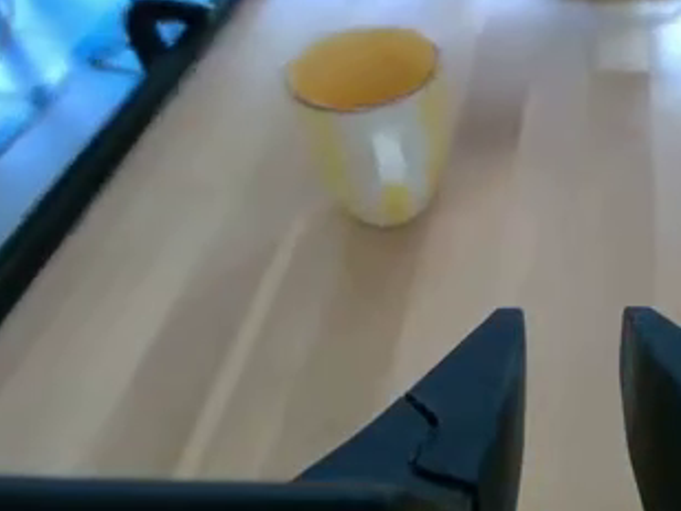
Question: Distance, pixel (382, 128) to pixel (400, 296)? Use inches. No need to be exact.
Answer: 4

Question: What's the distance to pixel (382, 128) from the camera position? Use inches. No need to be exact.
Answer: 15

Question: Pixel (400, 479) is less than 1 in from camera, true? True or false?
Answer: False

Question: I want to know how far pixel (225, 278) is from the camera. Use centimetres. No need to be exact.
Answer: 46

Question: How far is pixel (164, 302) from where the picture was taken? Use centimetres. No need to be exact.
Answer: 46

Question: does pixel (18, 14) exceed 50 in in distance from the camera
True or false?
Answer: True

